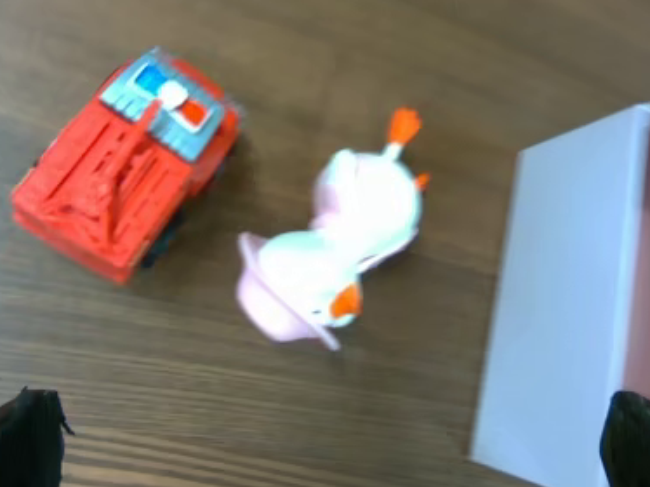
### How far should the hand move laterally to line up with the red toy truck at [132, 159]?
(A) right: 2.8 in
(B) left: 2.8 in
(B) left: 2.8 in

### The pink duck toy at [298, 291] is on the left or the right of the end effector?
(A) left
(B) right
(A) left

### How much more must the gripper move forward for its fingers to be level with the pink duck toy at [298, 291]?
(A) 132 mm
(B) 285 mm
(A) 132 mm

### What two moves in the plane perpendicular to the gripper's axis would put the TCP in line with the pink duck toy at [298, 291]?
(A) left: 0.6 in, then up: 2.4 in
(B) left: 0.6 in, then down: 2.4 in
(B) left: 0.6 in, then down: 2.4 in

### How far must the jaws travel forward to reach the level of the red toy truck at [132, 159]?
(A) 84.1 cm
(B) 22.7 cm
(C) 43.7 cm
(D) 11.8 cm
(D) 11.8 cm

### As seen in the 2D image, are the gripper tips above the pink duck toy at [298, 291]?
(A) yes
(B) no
(B) no

